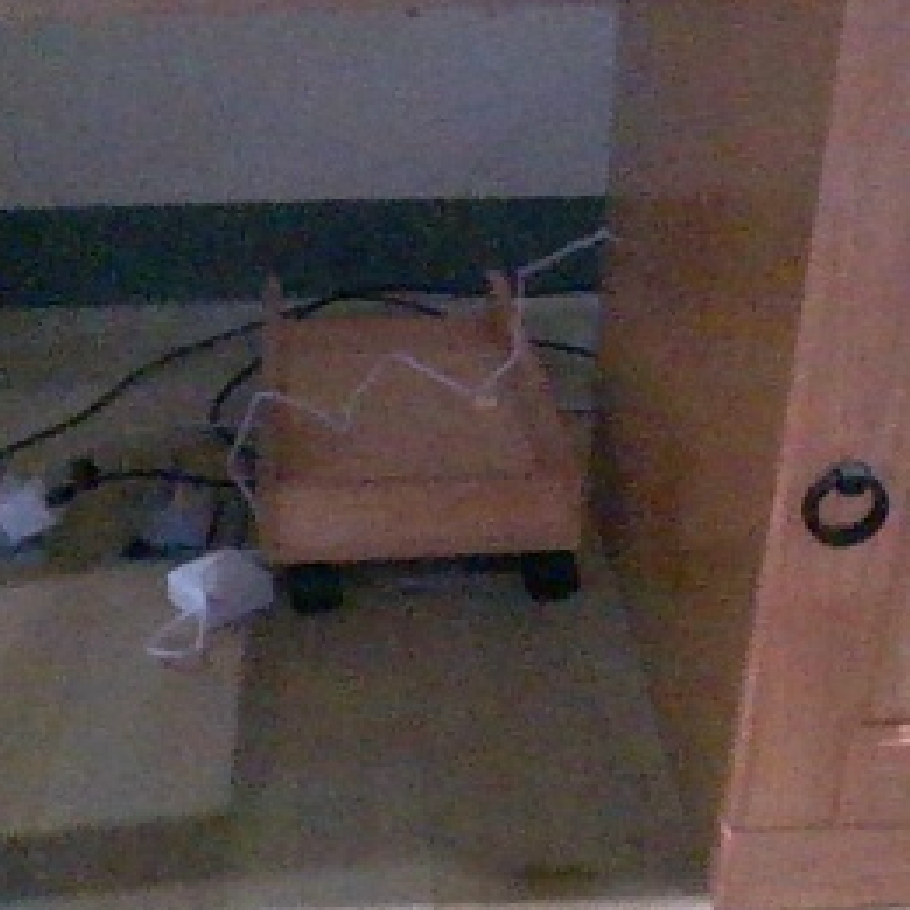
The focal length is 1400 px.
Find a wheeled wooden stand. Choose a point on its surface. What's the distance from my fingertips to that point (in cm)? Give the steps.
Where the fingertips would meet: pixel (523, 866), depth ≈ 10.0 cm
Wheeled wooden stand: pixel (432, 474), depth ≈ 115.8 cm
Forward = object depth − fingertip depth = 115.8 − 10.0 = 105.8 cm
Right of the fingertips ≈ 0.7 cm
Down from the fingertips ≈ -8.8 cm
Total distance = √(forward² + right² + down²) = √(105.8² + 0.7² + (-8.8)²) = 106.2 cm
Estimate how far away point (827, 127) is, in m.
0.604
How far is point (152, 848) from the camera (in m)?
0.879
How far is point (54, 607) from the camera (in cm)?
112.5
